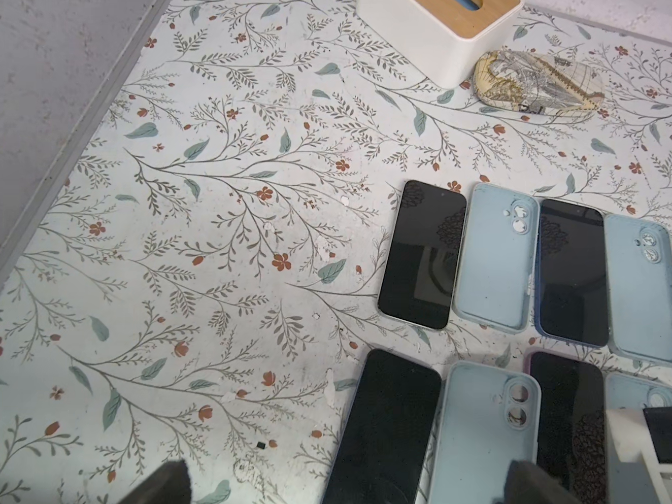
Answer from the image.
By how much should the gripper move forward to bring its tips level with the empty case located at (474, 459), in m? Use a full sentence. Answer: Only counting the approach direction, the empty case located at (474, 459) is forward of the fingertip plane by 0.135 m.
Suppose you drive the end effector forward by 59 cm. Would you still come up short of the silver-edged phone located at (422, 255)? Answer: no
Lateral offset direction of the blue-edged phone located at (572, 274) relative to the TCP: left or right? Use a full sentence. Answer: The side of the gripper that the blue-edged phone located at (572, 274) is on is the right.
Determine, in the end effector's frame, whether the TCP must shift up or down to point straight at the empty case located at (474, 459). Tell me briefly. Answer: Move the gripper down.
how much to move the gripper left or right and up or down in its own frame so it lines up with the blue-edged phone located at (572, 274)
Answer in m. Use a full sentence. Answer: It's 0.224 m right and 0.060 m down in the gripper's frame.
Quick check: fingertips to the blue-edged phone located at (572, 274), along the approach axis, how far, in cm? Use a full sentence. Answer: Measured along the approach axis, the fingertips are short of the blue-edged phone located at (572, 274) by 25.3 cm.
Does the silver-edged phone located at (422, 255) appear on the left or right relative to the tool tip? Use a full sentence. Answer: The silver-edged phone located at (422, 255) is positioned to the gripper's right.
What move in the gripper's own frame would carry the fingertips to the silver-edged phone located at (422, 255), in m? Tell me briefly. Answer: Move 0.069 m right, 0.040 m down and 0.254 m forward.
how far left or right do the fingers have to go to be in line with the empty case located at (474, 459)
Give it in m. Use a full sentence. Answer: The left/right gap between the gripper fingers and the empty case located at (474, 459) measures 0.104 m right.
